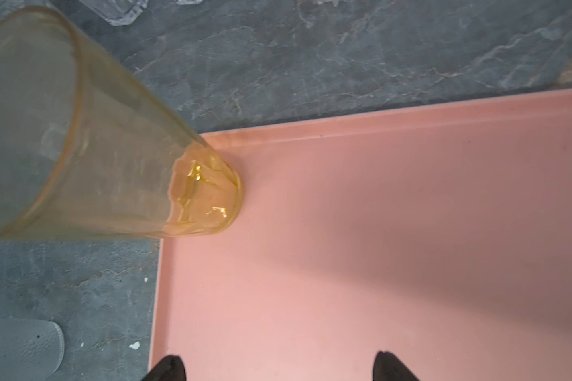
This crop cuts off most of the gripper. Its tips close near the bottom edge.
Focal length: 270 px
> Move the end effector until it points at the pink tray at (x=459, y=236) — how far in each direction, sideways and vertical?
Translate 11.4 cm to the right and 0.1 cm up.
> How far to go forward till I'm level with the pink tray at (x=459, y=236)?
The pink tray at (x=459, y=236): 8.0 cm.
